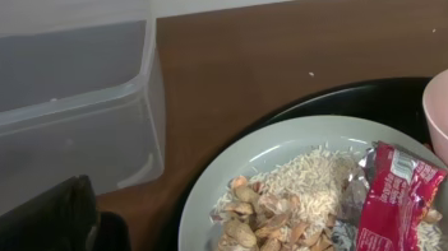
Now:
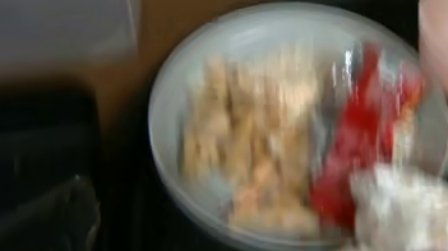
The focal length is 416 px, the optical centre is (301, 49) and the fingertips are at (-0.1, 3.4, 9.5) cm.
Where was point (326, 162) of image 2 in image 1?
out of view
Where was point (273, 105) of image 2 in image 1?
[296, 219]
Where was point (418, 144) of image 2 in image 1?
[444, 243]
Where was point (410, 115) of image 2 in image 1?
[431, 214]
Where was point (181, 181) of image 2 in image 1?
out of view
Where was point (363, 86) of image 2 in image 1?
[379, 188]
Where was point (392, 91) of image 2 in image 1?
[409, 190]
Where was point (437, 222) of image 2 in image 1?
out of view
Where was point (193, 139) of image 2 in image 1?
out of view
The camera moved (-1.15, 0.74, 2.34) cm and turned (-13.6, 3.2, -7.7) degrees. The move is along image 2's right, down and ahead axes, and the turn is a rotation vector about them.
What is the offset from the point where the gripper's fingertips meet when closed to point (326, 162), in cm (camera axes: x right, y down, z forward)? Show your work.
In image 1: out of view, so can't triangulate
Depth ≈ 22.0 cm
Right of the camera = (x - centre x) × depth / focal length = (326 - 301) × 22.0 / 416 = 1.3 cm
Down from the camera = (y - centre y) × depth / focal length = (162 - 49) × 22.0 / 416 = 6.0 cm
From the fingertips = (right, down, depth) - fingertips = (1.3, 6.0, 22.0) - (-0.1, 3.4, 9.5) = (1.4, 2.6, 12.5) cm
If I closed now, would that point be between the fingertips? no
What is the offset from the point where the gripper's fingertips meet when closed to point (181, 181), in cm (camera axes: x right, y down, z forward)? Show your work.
In image 1: out of view, so can't triangulate
Depth ≈ 22.8 cm
Right of the camera = (x - centre x) × depth / focal length = (181 - 301) × 22.8 / 416 = -6.6 cm
Down from the camera = (y - centre y) × depth / focal length = (181 - 49) × 22.8 / 416 = 7.2 cm
From the fingertips = (right, down, depth) - fingertips = (-6.6, 7.2, 22.8) - (-0.1, 3.4, 9.5) = (-6.5, 3.8, 13.3) cm
If I closed now, would that point be between the fingertips? no
